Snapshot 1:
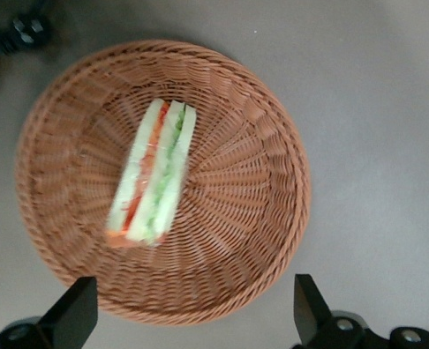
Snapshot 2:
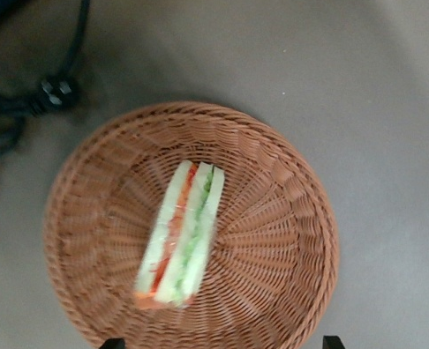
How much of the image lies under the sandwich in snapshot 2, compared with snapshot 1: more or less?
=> less
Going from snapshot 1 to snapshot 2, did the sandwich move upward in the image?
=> no
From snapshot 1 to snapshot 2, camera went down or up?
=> up
